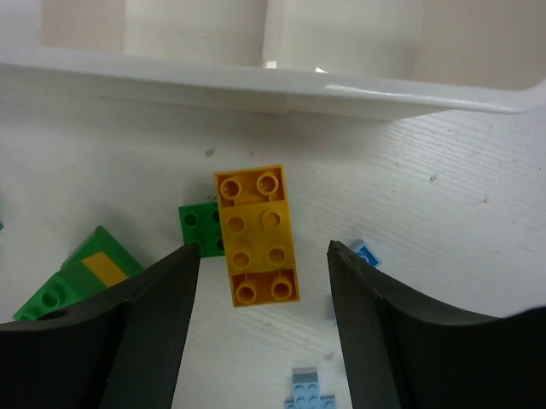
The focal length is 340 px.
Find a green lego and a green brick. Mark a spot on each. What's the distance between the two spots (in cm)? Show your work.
Green lego: pixel (200, 219), depth: about 18.7 cm
Green brick: pixel (72, 285), depth: about 15.1 cm
Offset in the image plane: about 5.7 cm
Depth offset = 18.7 - 15.1 = 3.6 cm
Total distance = sqrt(offset in the image plane^2 + depth offset^2) = sqrt(5.7^2 + 3.6^2) = 6.7 cm
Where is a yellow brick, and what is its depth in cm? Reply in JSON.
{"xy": [101, 266], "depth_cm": 17.4}
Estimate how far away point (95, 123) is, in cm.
19.5
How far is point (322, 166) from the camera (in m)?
0.193
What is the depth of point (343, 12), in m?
0.181
